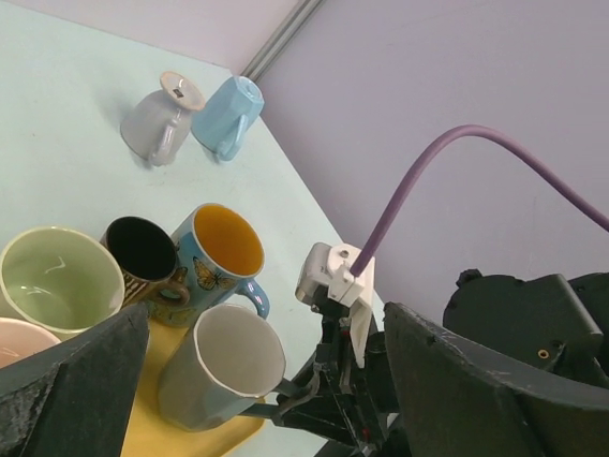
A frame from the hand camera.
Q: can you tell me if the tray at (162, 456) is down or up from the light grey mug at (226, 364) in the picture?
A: down
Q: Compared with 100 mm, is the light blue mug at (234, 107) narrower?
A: Yep
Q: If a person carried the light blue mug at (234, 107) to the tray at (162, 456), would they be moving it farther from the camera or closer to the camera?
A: closer
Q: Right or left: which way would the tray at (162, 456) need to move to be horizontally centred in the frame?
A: right
